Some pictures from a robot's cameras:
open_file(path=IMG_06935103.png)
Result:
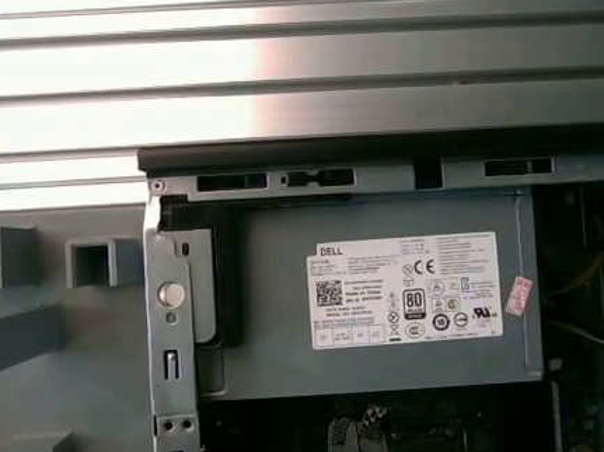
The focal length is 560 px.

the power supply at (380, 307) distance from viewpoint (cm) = 22.2
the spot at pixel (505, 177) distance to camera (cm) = 21.3
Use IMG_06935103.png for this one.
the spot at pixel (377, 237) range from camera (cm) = 22.3
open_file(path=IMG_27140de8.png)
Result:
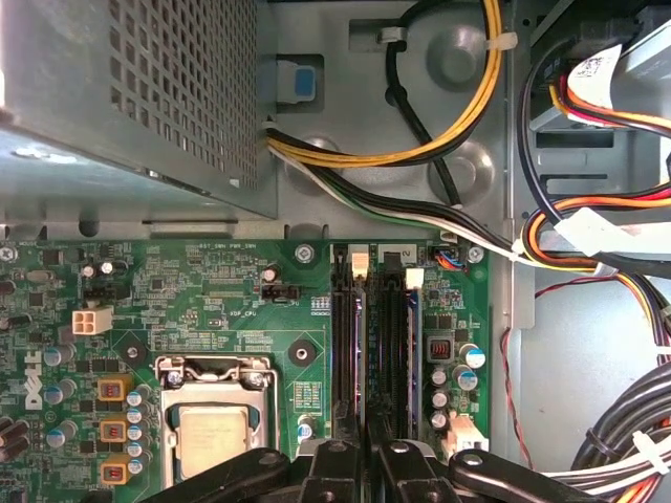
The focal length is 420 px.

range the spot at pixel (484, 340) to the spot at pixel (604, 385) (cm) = 6.9
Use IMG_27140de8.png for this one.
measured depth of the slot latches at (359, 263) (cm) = 16.1
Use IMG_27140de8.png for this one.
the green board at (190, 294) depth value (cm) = 18.1
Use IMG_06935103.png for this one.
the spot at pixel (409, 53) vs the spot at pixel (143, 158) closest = spot at pixel (143, 158)
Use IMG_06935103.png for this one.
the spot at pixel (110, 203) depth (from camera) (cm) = 38.4
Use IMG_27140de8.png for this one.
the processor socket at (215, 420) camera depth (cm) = 17.6
